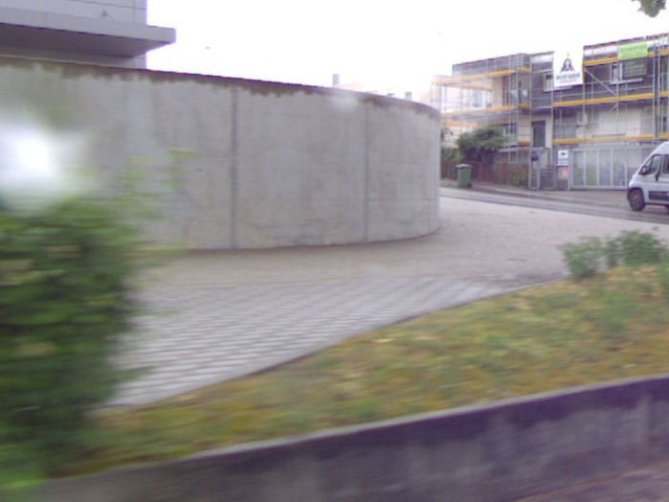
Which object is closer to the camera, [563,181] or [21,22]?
[21,22]

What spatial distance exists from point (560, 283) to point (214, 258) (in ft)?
18.6

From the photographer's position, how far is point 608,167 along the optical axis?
157 feet

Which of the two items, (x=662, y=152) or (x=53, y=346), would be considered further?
(x=662, y=152)

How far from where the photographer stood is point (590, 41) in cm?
4996

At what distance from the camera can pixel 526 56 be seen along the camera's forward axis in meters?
54.0

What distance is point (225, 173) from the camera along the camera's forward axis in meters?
14.4

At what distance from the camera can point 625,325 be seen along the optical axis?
5.60 metres

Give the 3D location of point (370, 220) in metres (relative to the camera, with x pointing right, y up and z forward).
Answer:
(0.65, 0.50, 16.13)

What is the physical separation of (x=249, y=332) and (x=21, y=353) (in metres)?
1.40

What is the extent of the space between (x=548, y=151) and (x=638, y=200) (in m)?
21.5

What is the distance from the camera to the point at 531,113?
179 feet

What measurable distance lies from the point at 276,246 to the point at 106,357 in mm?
8461

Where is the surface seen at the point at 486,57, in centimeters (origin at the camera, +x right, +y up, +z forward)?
(898, 1097, 5529)

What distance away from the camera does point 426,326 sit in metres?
5.32

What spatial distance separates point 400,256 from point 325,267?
1.91 meters

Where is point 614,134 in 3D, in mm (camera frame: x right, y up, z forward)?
(14483, 5794, 47507)

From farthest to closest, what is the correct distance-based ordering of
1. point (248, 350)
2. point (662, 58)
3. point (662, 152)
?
point (662, 58)
point (662, 152)
point (248, 350)

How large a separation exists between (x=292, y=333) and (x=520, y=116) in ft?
168

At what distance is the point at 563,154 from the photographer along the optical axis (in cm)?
4578

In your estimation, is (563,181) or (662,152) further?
(563,181)

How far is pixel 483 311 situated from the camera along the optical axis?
229 inches

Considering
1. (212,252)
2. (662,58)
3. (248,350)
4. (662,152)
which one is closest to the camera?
(248,350)
